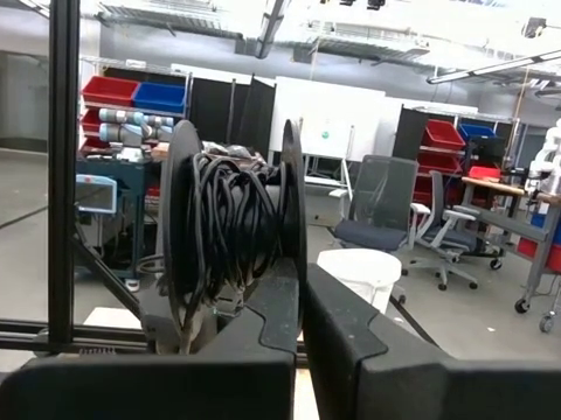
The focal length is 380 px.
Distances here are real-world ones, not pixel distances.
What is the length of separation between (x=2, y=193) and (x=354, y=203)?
154.30 inches

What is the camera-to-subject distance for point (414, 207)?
9.461ft

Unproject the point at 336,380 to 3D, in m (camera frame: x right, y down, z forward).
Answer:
(0.010, 0.032, 0.070)

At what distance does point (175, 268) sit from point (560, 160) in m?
3.58

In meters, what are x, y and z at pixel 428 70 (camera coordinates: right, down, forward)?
(2.113, -2.003, 5.501)

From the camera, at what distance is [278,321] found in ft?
0.23

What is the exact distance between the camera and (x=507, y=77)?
540.2cm

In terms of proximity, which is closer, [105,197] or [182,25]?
[105,197]

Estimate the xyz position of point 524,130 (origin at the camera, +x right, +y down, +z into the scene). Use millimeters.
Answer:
(3167, -1042, 5033)

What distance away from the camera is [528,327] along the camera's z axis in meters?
2.88

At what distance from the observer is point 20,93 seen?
208.59 inches

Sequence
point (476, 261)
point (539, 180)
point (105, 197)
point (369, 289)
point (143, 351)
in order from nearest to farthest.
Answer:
point (143, 351)
point (369, 289)
point (105, 197)
point (539, 180)
point (476, 261)

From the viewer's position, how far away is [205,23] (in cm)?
508.8

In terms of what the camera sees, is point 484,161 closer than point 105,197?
No

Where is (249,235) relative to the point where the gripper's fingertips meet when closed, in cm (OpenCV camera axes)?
(-1.5, -1.1, 0.5)

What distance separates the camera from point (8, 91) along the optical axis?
5.28m

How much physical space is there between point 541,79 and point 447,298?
12.913ft

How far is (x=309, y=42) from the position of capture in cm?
531.9

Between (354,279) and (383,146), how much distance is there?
11.863 feet

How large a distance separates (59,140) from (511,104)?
249.92 inches

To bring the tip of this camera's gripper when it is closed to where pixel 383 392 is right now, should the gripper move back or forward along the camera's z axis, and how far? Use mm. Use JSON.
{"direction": "back", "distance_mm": 58}

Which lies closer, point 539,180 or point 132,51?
point 539,180

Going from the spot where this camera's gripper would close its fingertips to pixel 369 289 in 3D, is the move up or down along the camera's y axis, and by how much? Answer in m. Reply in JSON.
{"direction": "down", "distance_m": 0.373}

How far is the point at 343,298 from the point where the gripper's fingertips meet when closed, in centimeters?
3.0

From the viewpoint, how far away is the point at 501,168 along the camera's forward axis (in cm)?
397.6

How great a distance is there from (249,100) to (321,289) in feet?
12.62

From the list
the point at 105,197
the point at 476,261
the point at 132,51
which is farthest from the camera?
the point at 132,51
